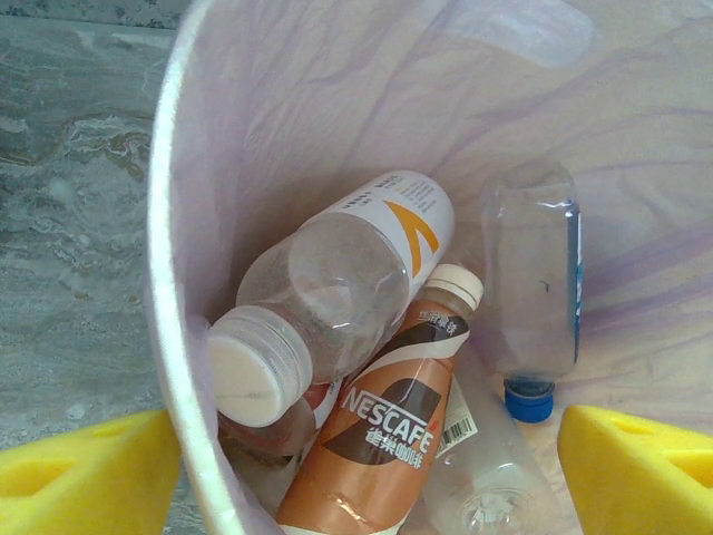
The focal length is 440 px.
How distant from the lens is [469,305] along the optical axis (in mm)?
245

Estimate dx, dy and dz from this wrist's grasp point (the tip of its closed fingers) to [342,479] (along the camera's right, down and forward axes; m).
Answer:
(-0.010, 0.059, 0.100)

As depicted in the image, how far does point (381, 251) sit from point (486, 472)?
12.5cm

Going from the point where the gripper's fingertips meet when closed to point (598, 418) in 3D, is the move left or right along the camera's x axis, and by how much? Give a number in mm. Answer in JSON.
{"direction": "right", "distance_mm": 43}

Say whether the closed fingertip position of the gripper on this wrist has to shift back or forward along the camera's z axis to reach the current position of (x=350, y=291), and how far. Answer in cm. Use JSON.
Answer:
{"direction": "forward", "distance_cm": 9.5}

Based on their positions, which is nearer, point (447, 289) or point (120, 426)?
point (120, 426)

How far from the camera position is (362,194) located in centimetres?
22.4

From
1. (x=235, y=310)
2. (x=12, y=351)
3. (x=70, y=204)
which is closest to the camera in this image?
(x=235, y=310)

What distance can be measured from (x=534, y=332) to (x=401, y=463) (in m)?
0.09

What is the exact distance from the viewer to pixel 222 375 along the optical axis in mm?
145

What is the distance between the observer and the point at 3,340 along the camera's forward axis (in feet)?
0.96

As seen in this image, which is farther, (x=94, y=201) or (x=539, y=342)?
(x=94, y=201)

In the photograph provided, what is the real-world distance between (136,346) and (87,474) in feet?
0.95

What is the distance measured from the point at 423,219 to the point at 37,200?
302mm

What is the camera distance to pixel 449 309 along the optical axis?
0.24 meters

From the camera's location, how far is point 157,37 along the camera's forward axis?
0.43 metres

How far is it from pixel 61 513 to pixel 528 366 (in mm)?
204

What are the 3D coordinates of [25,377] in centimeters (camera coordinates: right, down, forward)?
(-22.7, 7.3, 29.1)

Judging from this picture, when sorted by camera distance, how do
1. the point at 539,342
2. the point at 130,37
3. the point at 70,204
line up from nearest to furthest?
the point at 539,342 → the point at 70,204 → the point at 130,37

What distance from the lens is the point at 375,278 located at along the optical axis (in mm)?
196

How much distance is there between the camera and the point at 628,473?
69 millimetres

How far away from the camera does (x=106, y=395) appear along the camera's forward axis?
305 millimetres

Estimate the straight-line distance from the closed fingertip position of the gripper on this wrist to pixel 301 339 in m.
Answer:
0.07

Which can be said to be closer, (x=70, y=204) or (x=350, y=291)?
(x=350, y=291)

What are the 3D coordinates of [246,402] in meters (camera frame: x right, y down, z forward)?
(-0.039, 0.045, 0.146)

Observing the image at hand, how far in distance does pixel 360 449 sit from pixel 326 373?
43mm

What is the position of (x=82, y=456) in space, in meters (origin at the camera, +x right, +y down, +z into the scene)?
(-0.045, 0.030, 0.070)
